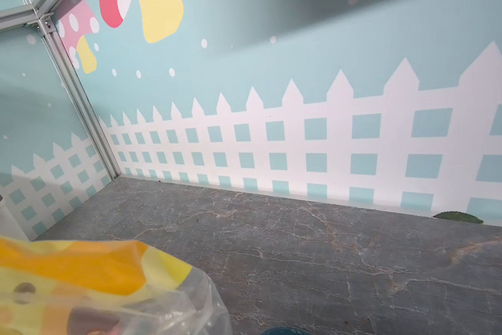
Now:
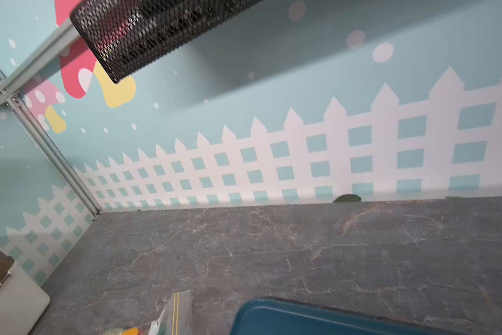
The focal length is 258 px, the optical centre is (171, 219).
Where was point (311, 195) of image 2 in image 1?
[394, 203]
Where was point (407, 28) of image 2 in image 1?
out of view
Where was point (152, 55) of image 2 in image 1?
out of view
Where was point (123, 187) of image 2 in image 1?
[147, 152]
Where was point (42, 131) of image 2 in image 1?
[71, 68]
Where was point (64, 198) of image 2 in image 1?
[82, 152]
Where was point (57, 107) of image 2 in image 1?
[90, 39]
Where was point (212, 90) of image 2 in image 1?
[287, 22]
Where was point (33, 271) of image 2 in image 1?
[33, 222]
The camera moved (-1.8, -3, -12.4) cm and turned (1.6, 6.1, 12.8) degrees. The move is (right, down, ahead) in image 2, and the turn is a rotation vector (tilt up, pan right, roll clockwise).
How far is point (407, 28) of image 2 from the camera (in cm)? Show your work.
Match in image 1: out of view, so can't triangulate
Depth: about 32.0 cm
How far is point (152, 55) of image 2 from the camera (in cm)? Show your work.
Match in image 1: out of view, so can't triangulate
Depth: about 29.7 cm
